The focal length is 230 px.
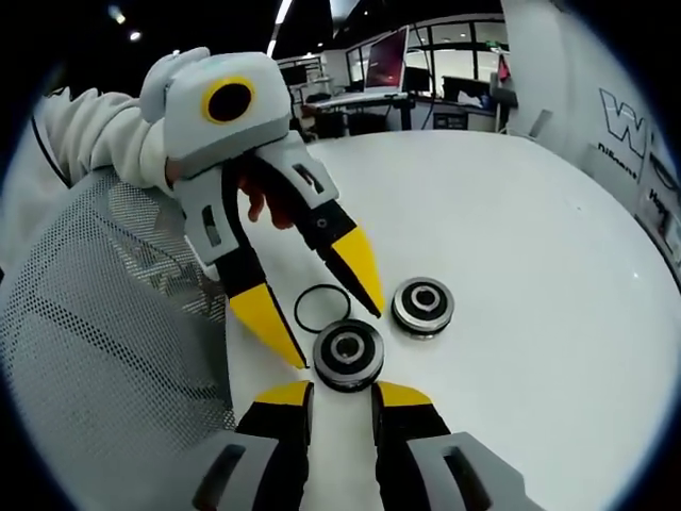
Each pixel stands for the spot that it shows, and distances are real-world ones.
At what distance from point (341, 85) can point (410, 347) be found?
4490 mm

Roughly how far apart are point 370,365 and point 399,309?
1.64 inches

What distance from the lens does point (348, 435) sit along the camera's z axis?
104mm

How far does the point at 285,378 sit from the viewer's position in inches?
5.21

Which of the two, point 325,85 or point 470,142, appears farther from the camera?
point 325,85

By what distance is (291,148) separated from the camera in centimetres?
12.3

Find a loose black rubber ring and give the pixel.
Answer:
(322, 308)

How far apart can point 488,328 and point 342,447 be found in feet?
0.421

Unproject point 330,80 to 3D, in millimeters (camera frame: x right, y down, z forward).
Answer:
(-224, -3350, 2875)

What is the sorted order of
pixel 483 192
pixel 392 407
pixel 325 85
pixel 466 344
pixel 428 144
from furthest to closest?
pixel 325 85
pixel 428 144
pixel 483 192
pixel 466 344
pixel 392 407

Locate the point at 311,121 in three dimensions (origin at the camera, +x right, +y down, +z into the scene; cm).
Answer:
(-47.3, -222.0, 277.5)

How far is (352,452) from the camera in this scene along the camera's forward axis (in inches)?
3.80

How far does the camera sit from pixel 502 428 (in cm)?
8.7

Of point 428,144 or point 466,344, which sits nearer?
point 466,344

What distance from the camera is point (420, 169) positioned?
0.329 metres

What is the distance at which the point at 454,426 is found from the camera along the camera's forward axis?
98 mm

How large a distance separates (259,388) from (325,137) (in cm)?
327.3

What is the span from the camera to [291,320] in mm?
163
